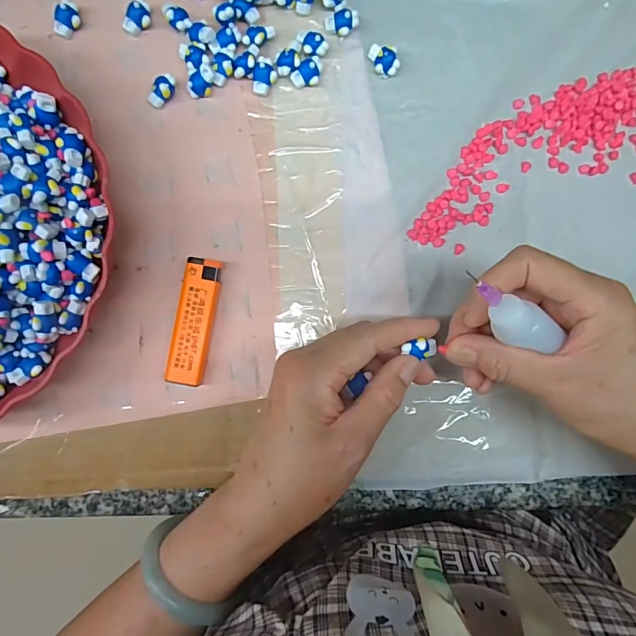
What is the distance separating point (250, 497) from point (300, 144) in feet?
0.719

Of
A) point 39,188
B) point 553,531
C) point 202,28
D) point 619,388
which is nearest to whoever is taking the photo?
point 619,388

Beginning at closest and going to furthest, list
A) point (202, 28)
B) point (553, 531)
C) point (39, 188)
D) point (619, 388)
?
point (619, 388), point (39, 188), point (202, 28), point (553, 531)

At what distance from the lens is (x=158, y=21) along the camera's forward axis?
28.2 centimetres

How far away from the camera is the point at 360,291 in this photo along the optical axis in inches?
10.97

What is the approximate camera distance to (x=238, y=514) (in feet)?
0.708

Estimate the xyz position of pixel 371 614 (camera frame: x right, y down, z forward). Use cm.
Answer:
(2.5, 13.6, 19.3)

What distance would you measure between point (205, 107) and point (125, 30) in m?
0.070

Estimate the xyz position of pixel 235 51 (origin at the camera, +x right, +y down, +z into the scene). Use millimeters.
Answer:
(-54, -175, 276)

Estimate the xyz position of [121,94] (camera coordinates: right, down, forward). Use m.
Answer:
(-0.134, -0.153, 0.289)

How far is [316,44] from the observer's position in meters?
0.272

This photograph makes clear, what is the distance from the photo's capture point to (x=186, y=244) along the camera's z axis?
11.10 inches

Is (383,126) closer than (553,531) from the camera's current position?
Yes

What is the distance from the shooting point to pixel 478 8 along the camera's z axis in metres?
0.282

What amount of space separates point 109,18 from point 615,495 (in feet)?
1.564

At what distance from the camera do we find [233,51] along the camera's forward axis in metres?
0.276

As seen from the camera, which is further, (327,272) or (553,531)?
(553,531)

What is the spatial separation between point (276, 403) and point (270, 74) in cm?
21.1

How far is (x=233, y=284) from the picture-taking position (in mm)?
279

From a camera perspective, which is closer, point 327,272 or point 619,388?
point 619,388

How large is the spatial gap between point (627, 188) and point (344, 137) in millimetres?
197

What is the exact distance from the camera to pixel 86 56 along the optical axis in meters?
0.288

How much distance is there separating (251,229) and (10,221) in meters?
0.135
